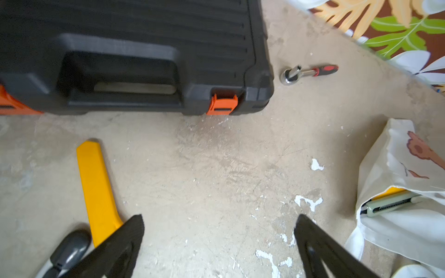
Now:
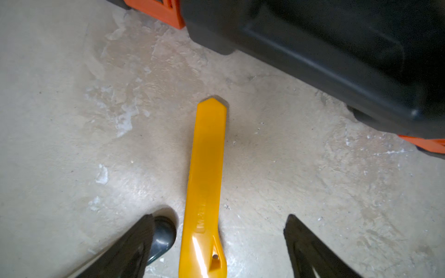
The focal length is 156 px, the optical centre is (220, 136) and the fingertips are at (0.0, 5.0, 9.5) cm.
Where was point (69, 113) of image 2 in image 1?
out of view
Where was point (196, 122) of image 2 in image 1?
[78, 160]
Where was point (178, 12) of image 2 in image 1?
[30, 108]
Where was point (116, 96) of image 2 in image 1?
[14, 168]
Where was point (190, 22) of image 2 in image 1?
[42, 110]
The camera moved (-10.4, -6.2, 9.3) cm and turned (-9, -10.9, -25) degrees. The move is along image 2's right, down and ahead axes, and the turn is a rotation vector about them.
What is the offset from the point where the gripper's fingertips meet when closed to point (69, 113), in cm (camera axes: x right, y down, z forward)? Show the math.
Match in image 1: out of view, so can't triangulate
Estimated depth ≈ 11.7 cm
Right of the camera = (x − centre x) × depth / focal length = (69 − 220) × 11.7 / 156 = -11.3 cm
Down from the camera = (y − centre y) × depth / focal length = (113 − 136) × 11.7 / 156 = -1.7 cm
From the fingertips = (right, down, depth) − fingertips = (-11.3, -1.7, 11.7) − (0.0, 5.0, 9.5) = (-11.3, -6.7, 2.2) cm
Between the fingers? no
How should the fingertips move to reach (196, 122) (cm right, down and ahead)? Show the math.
Match in image 1: (78, 160)
Lens distortion: small
Corrected for the turn = (78, 160) rotated by (9, 10.9, 25) degrees = (130, 86)
Disparity in x = 130 − 196 = -66 px
Pixels from centre = 130 − 220 = -90 px
Depth = (focal length × move right − pixels from centre × move ahead) / disparity = (156 × (-10.4) − (-90) × 9.3) / (-66) = (-1622.4 − (-837)) / (-66) = -785.4 / (-66) = 11.9 cm
Right of the camera = (x − centre x) × depth / focal length = (196 − 220) × 11.9 / 156 = -1.8 cm
Down from the camera = (y − centre y) × depth / focal length = (122 − 136) × 11.9 / 156 = -1.1 cm
From the fingertips = (right, down, depth) − fingertips = (-1.8, -1.1, 11.9) − (0.0, 5.0, 9.5) = (-1.8, -6.1, 2.4) cm
Between the fingers? no
